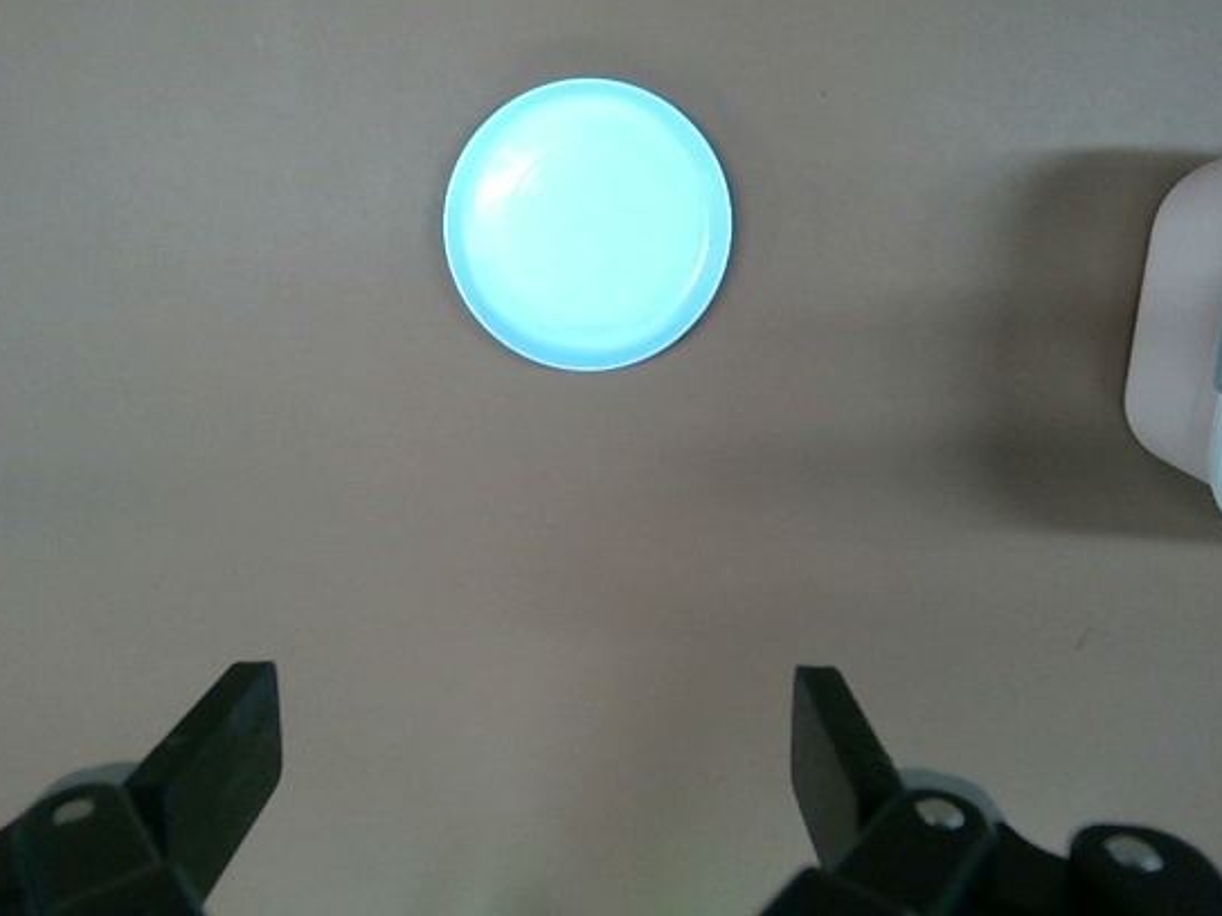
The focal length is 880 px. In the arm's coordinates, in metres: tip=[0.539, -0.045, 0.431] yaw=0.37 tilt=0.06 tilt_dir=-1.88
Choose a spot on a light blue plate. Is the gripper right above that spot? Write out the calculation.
Light blue plate: pixel (586, 212)
Where the gripper would land: (601, 388)
Error right in the picture ≈ -0.007 m
Error up in the picture ≈ 0.117 m
Picture right, in the arm's axes = (cos(yaw), sin(yaw)) = (cos(0.37), sin(0.37)) = (0.932, 0.362)
Picture up, in the arm's axes = (-sin(yaw), cos(yaw)) = (-0.362, 0.932)
Move = error right × picture right + error up × picture up = -0.007 × (0.932, 0.362) + 0.117 × (-0.362, 0.932) = (-0.049, 0.107) m
Target = tip + move = (0.539, -0.045) + (-0.049, 0.107) = (0.490, 0.062) m
Distance to move = √((-0.049)² + 0.107²) = 0.118 m
Lined up (within 0.02 m)? 0.118 ≥ 0.02, so no
